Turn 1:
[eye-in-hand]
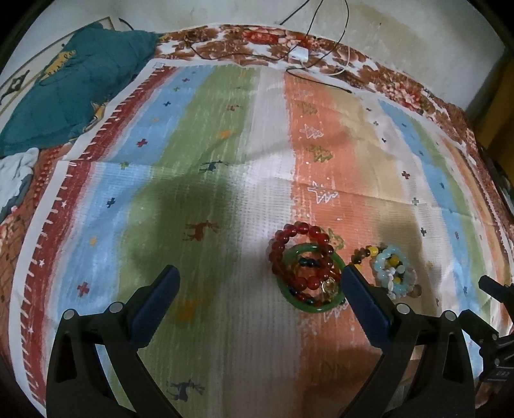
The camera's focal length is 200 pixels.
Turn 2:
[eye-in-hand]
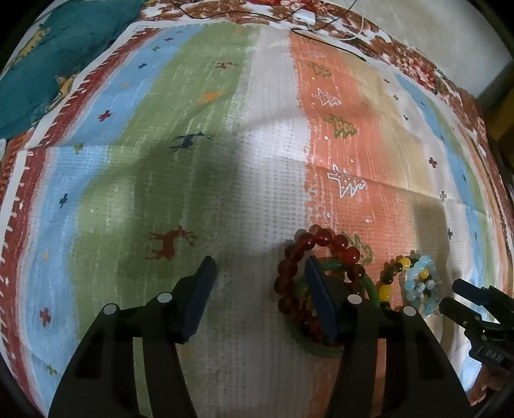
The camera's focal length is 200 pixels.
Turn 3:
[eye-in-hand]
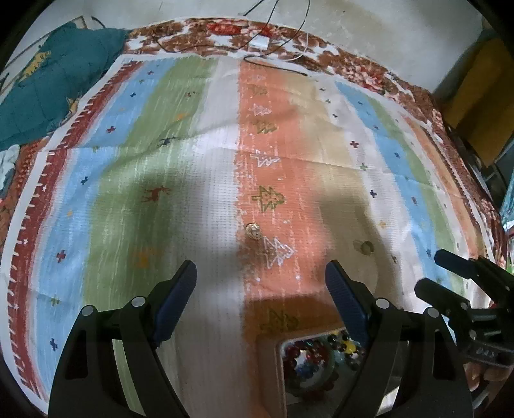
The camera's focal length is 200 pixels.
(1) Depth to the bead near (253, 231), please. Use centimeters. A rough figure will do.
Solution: 22
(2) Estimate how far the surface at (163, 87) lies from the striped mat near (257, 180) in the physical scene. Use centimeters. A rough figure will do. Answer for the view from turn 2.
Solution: 17
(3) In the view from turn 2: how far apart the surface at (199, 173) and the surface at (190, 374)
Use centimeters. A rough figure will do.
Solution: 15
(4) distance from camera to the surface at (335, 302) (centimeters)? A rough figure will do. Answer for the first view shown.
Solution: 17
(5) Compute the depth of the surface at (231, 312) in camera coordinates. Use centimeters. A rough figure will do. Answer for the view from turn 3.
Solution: 17
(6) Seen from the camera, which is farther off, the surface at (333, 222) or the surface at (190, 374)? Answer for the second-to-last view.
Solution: surface at (333, 222)
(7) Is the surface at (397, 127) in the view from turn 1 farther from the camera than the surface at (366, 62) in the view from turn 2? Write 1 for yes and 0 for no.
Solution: 1
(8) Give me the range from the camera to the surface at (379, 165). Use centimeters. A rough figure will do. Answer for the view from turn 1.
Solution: 30
